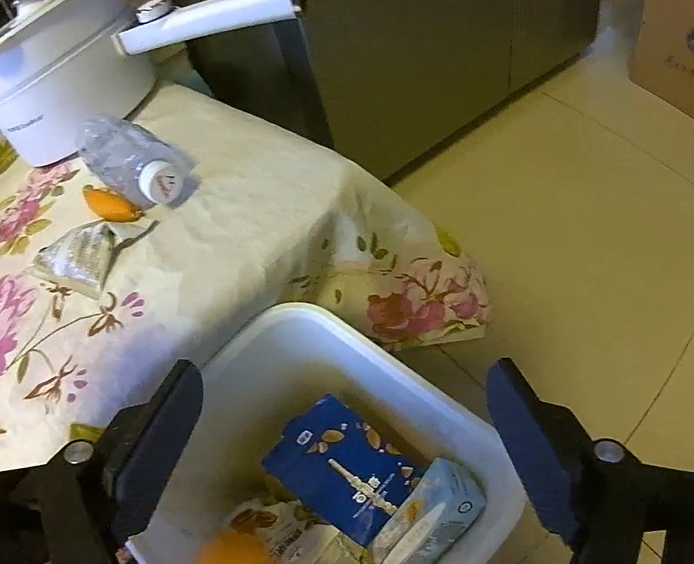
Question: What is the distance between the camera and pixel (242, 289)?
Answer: Close to 27 cm.

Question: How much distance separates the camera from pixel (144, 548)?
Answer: Around 23 cm.

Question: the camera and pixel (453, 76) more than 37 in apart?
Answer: No.

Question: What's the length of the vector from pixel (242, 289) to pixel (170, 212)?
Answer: Around 11 cm.

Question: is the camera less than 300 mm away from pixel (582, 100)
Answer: No.

